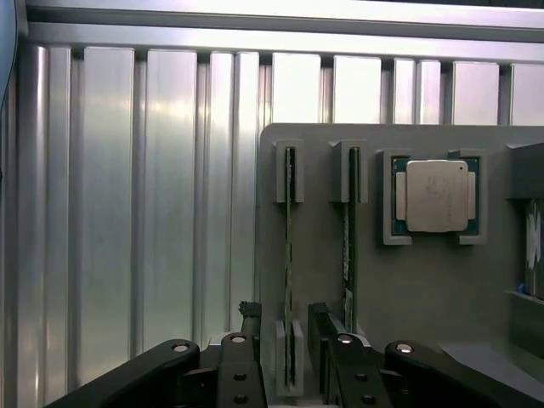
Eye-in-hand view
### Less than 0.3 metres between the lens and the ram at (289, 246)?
yes

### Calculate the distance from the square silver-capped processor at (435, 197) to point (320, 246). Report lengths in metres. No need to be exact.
roughly 0.07 metres

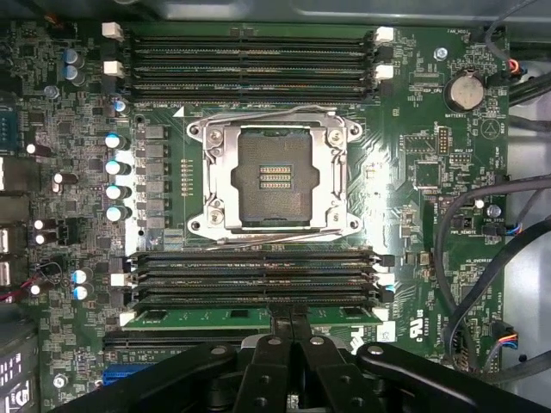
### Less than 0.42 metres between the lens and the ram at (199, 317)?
yes

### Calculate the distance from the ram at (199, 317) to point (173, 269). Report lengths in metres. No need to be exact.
roughly 0.03 metres

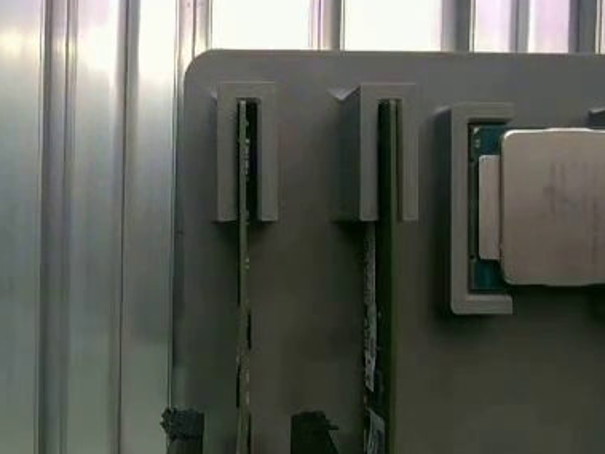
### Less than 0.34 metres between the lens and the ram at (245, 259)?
yes

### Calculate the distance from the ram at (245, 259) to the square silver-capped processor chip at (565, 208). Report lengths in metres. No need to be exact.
roughly 0.09 metres

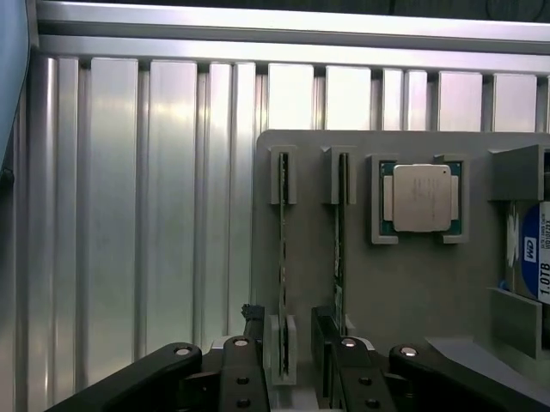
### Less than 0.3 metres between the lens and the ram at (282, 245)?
yes

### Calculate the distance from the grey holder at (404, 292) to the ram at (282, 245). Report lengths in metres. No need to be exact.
roughly 0.09 metres

